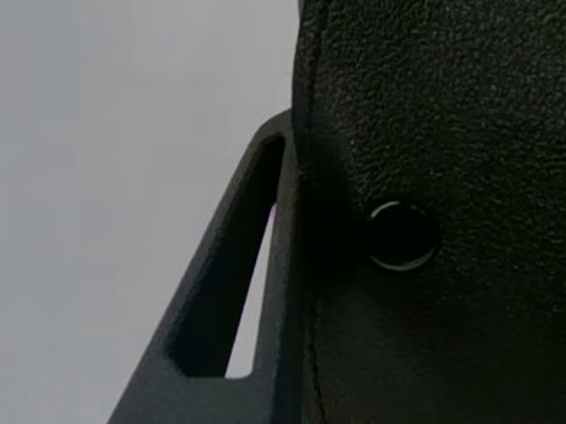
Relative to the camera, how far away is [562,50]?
0.073 m

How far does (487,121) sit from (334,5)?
0.020 m

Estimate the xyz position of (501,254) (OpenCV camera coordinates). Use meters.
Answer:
(0.025, 0.005, 0.087)

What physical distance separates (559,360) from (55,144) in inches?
11.77

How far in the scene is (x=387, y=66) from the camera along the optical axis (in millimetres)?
79

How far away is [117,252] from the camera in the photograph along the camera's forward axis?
1.246 ft

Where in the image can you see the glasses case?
[536,20]

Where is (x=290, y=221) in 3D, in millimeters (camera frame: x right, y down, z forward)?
(1, 1, 94)

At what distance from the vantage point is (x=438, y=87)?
7.8 cm

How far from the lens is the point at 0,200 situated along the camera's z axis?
0.354 m

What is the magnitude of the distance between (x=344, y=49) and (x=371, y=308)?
3.3cm

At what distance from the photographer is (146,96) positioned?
1.216 feet

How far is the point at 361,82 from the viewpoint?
3.20 inches

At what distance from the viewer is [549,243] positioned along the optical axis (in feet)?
0.279

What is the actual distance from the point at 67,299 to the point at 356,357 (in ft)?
0.963
